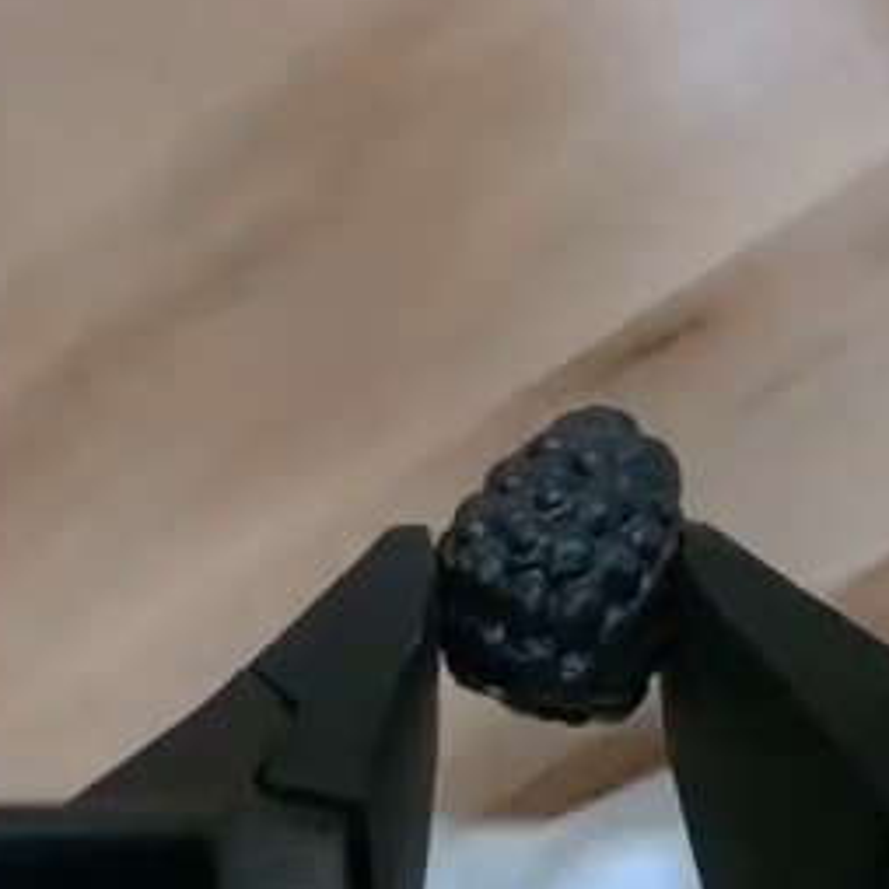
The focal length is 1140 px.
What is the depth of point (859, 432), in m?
0.136
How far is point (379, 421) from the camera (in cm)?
12.8
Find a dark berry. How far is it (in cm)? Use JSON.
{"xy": [558, 565], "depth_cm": 9.7}
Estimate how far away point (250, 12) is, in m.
0.115
